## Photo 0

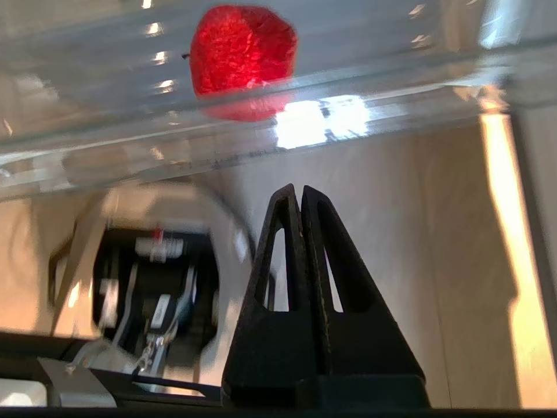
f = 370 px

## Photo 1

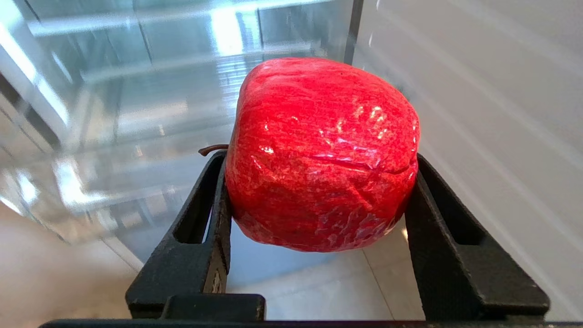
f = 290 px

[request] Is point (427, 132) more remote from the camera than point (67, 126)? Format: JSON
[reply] {"answer": false}
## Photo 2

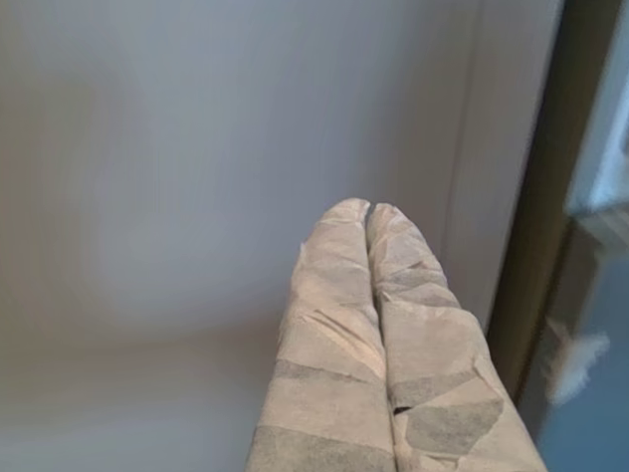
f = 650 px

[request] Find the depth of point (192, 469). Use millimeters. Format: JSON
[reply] {"answer_mm": 683}
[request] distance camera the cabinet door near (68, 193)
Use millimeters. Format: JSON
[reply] {"answer_mm": 441}
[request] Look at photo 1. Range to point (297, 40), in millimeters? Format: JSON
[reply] {"answer_mm": 580}
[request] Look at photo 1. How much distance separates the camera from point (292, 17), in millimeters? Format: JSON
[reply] {"answer_mm": 543}
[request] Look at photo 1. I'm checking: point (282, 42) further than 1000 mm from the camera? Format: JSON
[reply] {"answer": false}
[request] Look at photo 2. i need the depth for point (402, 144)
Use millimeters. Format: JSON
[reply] {"answer_mm": 504}
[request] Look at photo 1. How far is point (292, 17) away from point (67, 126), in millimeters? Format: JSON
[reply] {"answer_mm": 445}
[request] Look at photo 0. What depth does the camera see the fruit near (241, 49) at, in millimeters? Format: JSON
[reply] {"answer_mm": 243}
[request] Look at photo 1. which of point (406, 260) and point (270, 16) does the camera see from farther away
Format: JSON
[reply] {"answer": "point (406, 260)"}
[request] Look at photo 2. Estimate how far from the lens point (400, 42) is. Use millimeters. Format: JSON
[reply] {"answer_mm": 451}
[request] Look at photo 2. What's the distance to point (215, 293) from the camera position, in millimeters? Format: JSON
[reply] {"answer_mm": 537}
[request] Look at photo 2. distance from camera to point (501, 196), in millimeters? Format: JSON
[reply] {"answer_mm": 577}
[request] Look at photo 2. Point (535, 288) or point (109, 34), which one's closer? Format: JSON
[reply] {"answer": "point (109, 34)"}
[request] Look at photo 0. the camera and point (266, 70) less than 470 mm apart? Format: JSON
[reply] {"answer": true}
